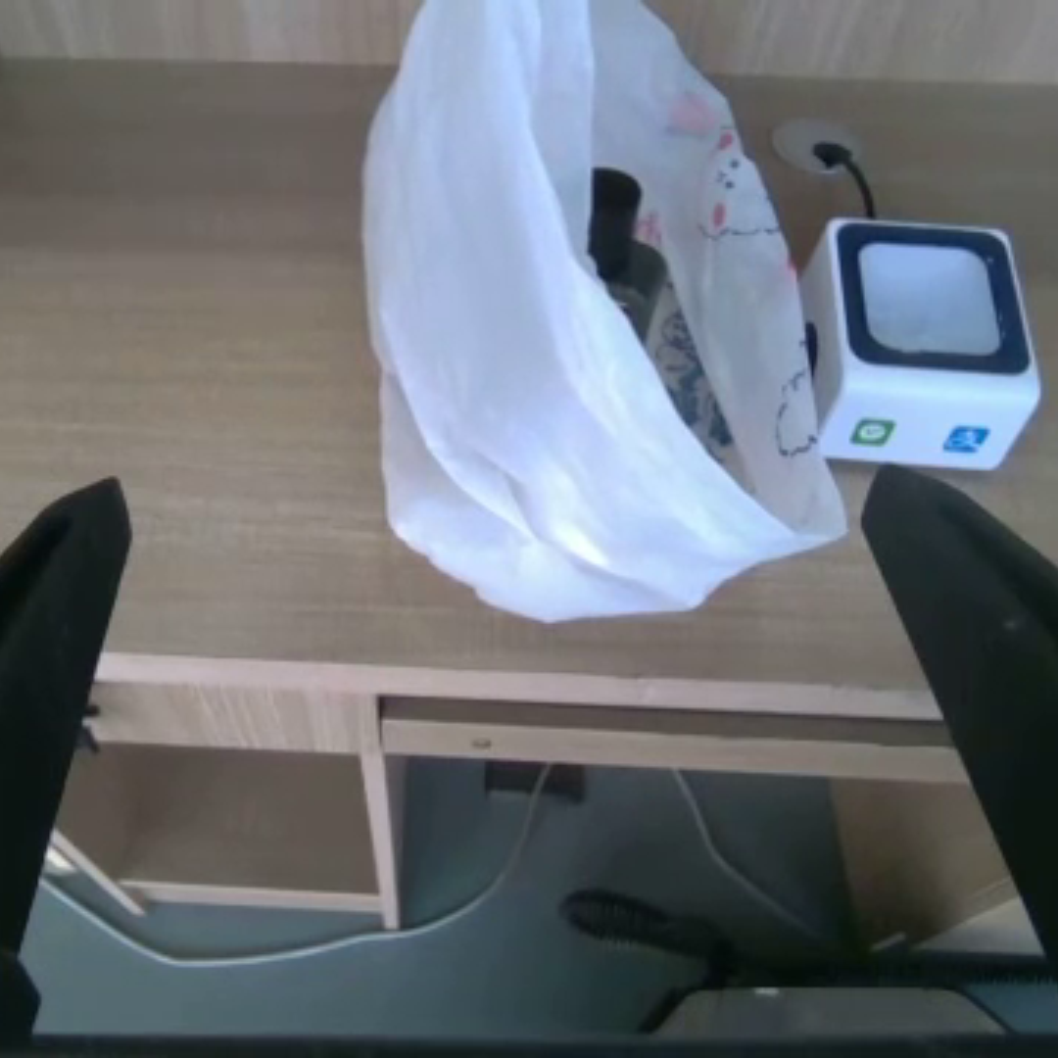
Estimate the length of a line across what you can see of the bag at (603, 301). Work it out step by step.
Real size ≈ 20.6 cm
Endpoints: (370, 322), (794, 284)
Size in the image = √((794 - 370)² + (322 - 284)²) = 426 px
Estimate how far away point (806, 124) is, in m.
0.652
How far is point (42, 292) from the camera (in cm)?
55.6
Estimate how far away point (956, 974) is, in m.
0.970
